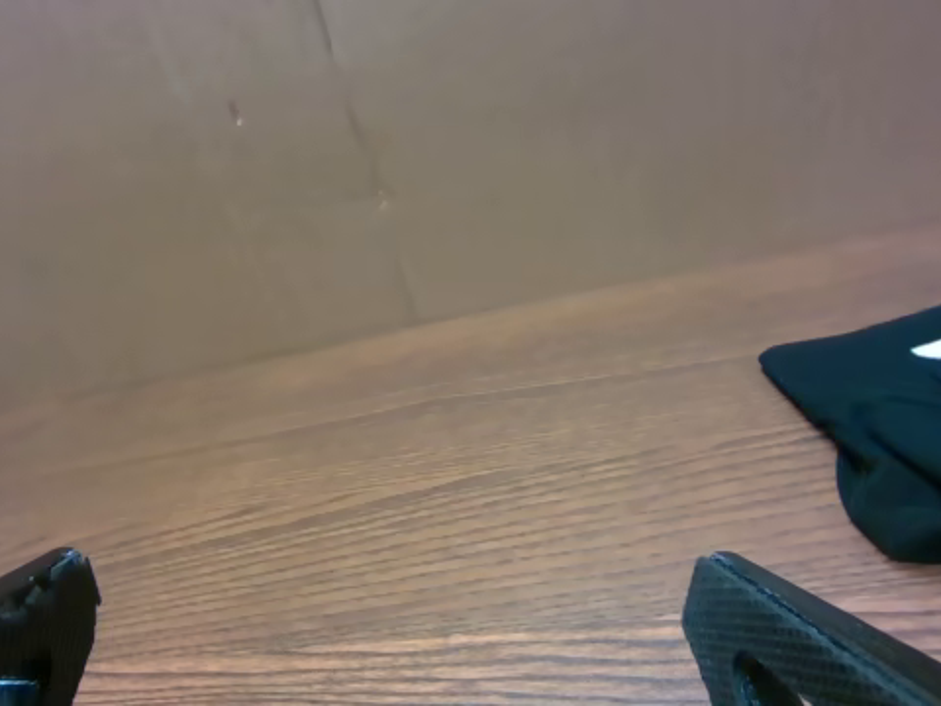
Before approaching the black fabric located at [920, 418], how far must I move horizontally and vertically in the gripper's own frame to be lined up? right: 25.8 cm / down: 8.7 cm
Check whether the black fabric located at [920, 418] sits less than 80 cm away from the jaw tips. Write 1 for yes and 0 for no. 1
